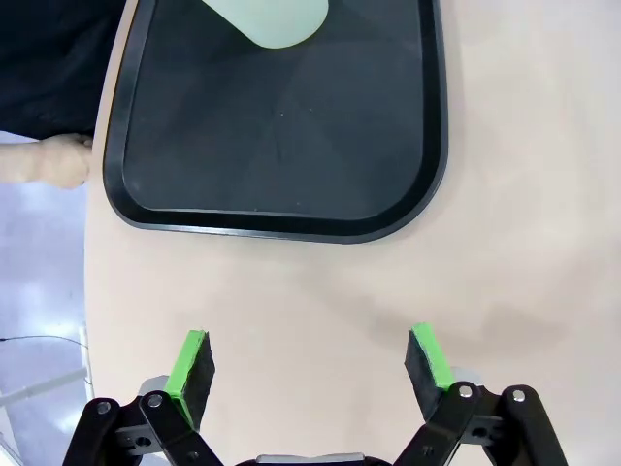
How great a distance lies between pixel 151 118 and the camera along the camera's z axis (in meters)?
0.258

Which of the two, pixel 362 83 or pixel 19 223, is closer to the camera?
pixel 362 83

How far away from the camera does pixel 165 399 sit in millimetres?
91

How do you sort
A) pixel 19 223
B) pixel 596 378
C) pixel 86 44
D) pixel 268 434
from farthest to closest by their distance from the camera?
pixel 19 223 → pixel 86 44 → pixel 268 434 → pixel 596 378

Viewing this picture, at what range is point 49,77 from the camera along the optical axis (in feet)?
0.995

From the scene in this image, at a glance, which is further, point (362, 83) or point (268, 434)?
point (268, 434)

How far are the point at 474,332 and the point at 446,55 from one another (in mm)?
173

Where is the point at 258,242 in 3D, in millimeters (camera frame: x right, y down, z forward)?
(-34, 3, 230)

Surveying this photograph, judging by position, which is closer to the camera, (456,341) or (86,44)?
(456,341)

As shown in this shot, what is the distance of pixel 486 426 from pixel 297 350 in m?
0.149

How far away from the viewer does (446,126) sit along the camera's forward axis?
18.1cm

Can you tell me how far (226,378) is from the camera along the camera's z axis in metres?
0.238

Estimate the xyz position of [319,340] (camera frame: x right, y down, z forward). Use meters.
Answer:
(0.006, 0.065, 0.217)

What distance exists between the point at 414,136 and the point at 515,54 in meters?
0.093

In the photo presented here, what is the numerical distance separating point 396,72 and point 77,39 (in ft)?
1.180

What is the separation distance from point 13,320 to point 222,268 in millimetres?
2467

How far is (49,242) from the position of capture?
1.518m

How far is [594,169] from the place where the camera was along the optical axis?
0.164 metres

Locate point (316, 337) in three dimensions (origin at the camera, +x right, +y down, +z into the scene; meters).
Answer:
(0.004, 0.063, 0.218)

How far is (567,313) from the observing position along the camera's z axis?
0.170m

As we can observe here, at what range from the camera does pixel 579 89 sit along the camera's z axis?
165mm

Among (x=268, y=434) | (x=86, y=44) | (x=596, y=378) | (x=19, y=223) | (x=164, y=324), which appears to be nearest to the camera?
(x=596, y=378)

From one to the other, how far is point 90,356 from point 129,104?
24.3 cm
